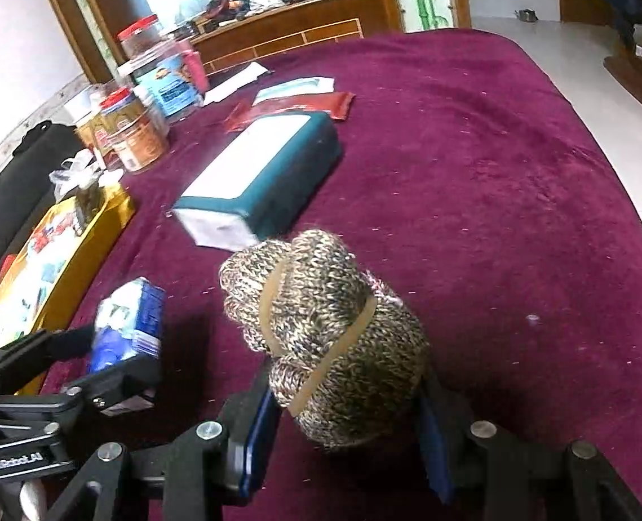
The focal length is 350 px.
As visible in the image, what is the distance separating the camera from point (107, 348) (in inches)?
6.02

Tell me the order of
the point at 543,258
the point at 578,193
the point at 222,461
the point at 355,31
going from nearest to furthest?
1. the point at 222,461
2. the point at 543,258
3. the point at 578,193
4. the point at 355,31

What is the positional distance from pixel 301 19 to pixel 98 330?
4.075ft

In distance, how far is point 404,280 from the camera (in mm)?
218

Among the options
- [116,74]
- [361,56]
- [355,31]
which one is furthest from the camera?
[116,74]

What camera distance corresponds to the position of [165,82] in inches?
20.91

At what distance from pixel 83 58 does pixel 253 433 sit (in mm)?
1984

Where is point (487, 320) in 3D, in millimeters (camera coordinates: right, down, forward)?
(95, 34, 181)

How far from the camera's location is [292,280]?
94 mm

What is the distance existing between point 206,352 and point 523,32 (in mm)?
4039

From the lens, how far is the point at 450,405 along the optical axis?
8.1 cm

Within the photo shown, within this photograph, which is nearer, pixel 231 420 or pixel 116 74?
pixel 231 420

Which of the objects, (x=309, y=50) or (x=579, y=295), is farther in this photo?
(x=309, y=50)

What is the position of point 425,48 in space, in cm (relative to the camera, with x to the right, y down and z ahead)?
(17.6, -37.4, 50.6)

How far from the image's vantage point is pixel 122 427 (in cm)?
20.3

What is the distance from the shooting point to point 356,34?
1.049 m

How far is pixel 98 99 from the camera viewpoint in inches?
19.61

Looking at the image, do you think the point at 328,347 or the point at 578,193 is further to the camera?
the point at 578,193

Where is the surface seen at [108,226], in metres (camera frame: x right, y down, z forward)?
(-0.257, -0.042, 0.362)

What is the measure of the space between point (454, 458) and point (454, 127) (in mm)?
336

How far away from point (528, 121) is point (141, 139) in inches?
20.32

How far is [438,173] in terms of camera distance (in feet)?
0.913
